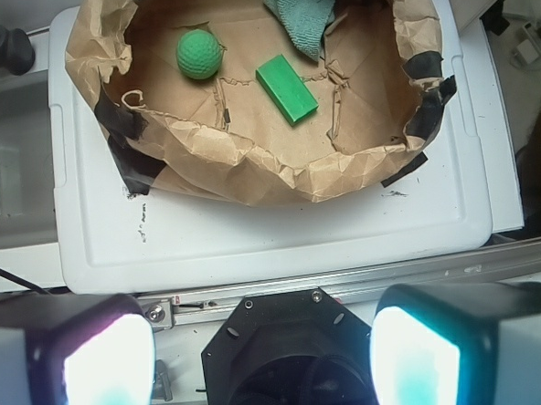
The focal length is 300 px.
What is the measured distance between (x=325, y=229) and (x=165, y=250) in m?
0.150

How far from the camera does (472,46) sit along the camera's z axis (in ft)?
0.983

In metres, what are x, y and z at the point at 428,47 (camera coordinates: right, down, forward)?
(0.102, -0.100, 0.192)

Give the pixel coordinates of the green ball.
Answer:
[197, 54]

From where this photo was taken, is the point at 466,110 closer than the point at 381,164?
No

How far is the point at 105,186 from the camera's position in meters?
0.277

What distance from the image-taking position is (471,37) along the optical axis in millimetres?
299

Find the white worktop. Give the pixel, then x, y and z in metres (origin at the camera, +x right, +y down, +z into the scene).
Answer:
(248, 238), at (-0.020, 0.033, 0.278)

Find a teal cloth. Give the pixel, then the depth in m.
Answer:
(302, 9), 0.266 m

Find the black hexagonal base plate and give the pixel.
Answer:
[289, 352]

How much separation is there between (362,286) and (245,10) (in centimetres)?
28.8

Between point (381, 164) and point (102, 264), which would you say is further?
point (102, 264)

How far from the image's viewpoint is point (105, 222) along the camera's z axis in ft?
0.900

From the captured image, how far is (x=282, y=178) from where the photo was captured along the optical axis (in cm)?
16.5

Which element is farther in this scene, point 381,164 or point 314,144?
point 314,144

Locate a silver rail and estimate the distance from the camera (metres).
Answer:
(358,283), 0.278 metres

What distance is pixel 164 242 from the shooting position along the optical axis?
0.275m

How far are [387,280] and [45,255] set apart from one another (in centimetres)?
33.7

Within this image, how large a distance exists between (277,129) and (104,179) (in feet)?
0.565

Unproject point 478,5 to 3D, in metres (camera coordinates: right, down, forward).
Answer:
(0.189, -0.179, 0.258)

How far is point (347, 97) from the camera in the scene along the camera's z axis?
29.0cm

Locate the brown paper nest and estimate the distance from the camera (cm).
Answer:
[267, 166], 16.4 cm

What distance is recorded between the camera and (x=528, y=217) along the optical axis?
293 millimetres
